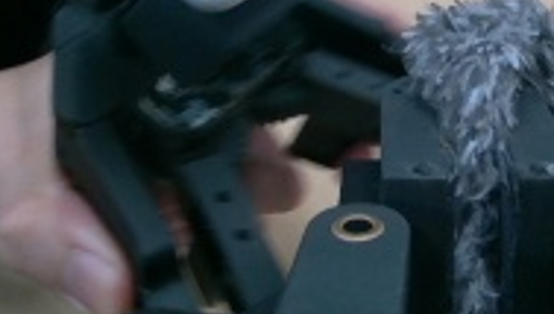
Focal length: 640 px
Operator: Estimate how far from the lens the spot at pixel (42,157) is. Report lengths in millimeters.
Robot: About 171 mm.
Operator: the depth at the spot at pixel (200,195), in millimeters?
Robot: Depth: 149 mm.
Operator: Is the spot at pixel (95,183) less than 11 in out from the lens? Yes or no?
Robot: yes
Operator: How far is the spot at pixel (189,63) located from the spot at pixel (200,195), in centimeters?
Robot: Somewhere around 3.0 cm.
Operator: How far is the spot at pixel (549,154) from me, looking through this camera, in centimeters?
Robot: I'd say 7.5 cm.
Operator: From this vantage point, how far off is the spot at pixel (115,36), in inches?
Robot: The spot at pixel (115,36) sits about 6.1 in away.
